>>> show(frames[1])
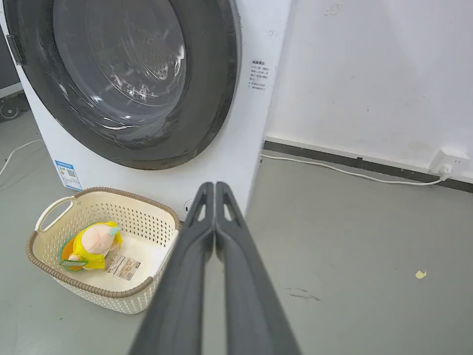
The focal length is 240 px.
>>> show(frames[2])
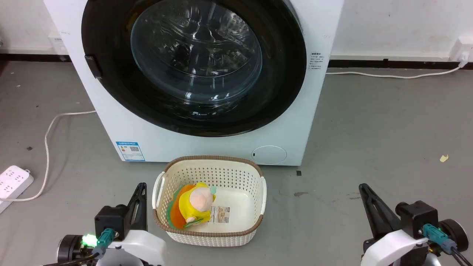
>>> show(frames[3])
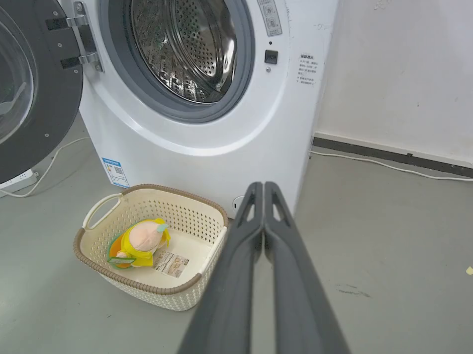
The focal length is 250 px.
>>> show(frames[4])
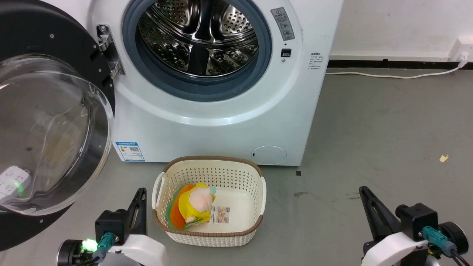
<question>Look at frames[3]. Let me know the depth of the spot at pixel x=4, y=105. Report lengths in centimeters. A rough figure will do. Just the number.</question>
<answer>47</answer>
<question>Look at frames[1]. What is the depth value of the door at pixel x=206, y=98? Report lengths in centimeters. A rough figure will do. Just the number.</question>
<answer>42</answer>
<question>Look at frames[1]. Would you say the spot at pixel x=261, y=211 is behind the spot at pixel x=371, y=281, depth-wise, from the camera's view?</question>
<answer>yes</answer>
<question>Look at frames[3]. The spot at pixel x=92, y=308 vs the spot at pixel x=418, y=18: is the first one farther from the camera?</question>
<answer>no</answer>
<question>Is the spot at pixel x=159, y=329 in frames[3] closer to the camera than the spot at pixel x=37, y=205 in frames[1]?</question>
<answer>yes</answer>
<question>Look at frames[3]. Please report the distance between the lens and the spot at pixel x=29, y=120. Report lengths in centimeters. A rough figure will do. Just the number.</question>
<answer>52</answer>
